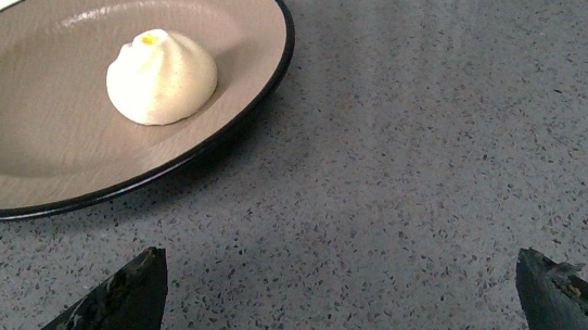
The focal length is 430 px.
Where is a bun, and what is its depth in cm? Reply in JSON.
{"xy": [162, 78], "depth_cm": 21.3}
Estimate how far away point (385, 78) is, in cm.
27.7
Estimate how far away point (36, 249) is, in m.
0.215
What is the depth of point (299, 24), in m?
0.334
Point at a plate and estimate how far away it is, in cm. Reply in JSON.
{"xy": [14, 148], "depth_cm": 23.2}
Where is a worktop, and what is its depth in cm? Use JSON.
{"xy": [436, 115], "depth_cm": 24.9}
